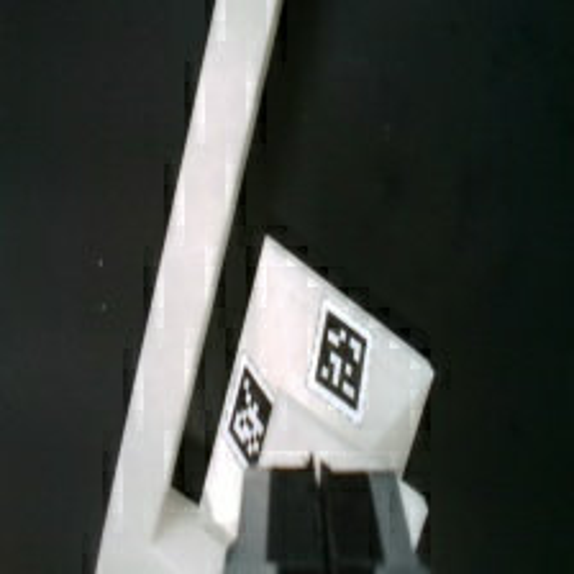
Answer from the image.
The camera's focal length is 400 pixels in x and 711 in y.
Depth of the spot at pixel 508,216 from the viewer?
Looking through the camera, the spot at pixel 508,216 is about 18.8 cm away.
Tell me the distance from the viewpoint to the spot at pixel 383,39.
Looking through the camera, the spot at pixel 383,39 is about 17.9 cm away.
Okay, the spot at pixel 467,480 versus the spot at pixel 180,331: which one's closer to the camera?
Of the spot at pixel 180,331 and the spot at pixel 467,480, the one nearer the lens is the spot at pixel 180,331.
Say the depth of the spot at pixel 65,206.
The distance from the camera to the spot at pixel 65,206 comes out to 18.9 cm.
